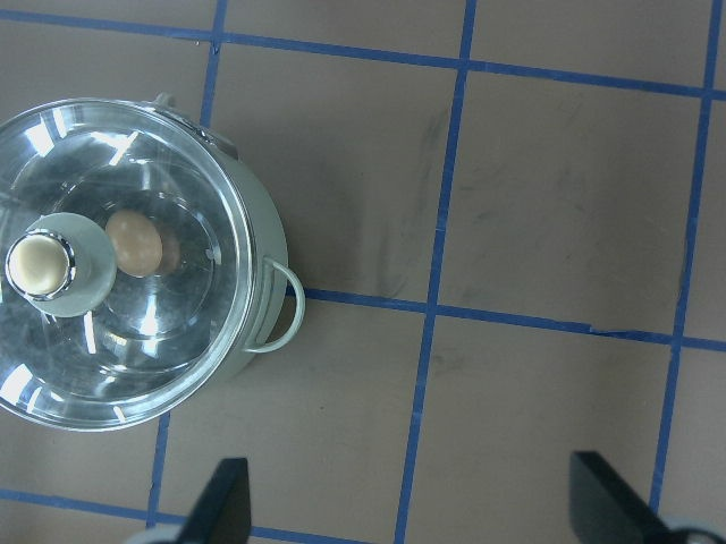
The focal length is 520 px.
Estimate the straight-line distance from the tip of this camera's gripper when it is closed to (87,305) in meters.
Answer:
0.271

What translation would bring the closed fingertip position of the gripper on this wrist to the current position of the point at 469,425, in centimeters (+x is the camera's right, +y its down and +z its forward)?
(8.5, 9.2, 34.6)

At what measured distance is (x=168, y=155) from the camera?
417mm

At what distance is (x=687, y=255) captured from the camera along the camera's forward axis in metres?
0.499

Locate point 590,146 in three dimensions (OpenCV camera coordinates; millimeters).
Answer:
(211, -117, 502)

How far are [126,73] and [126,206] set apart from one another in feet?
0.494

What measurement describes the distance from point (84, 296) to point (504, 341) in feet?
1.178

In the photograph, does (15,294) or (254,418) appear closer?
(15,294)

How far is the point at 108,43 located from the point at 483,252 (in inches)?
16.62

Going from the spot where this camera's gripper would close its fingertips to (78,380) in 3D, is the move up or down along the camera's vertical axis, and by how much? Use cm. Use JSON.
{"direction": "down", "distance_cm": 2.9}

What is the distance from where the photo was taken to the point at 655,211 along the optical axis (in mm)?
500

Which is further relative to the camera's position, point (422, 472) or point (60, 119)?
point (422, 472)

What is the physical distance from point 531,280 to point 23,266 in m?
0.411

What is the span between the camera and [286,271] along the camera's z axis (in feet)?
1.293

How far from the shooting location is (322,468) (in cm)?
51.1

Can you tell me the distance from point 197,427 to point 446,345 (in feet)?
0.841

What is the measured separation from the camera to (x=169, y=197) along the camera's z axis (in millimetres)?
462

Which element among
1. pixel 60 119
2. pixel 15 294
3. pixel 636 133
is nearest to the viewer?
pixel 60 119

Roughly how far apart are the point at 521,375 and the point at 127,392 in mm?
348

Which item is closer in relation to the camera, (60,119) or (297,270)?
(60,119)

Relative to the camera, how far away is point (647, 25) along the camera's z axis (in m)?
0.499

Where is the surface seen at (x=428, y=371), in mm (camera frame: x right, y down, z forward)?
(56, 99, 507)

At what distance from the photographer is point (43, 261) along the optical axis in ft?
1.042

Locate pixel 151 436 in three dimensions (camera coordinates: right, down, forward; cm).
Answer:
(-21.5, 16.6, 51.6)

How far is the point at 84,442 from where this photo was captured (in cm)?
51.8

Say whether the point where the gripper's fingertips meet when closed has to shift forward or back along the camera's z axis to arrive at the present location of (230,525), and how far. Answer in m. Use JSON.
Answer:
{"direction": "back", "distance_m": 0.035}

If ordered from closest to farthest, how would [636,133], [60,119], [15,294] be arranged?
[60,119] < [15,294] < [636,133]
